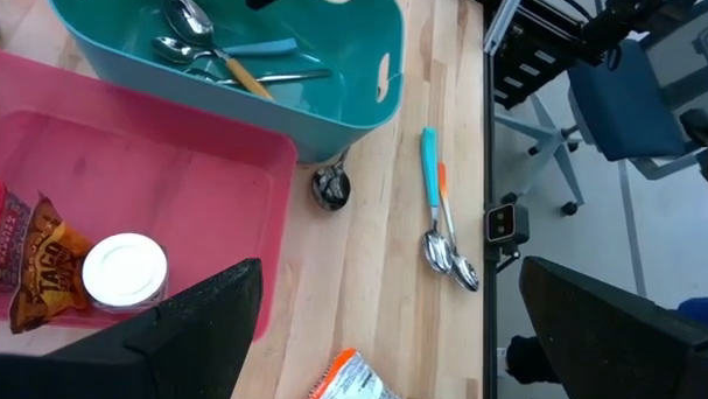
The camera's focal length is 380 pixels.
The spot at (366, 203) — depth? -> 437mm
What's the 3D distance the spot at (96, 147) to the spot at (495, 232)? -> 439mm
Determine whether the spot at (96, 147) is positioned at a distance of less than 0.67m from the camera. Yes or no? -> Yes
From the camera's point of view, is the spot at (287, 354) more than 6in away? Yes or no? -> Yes
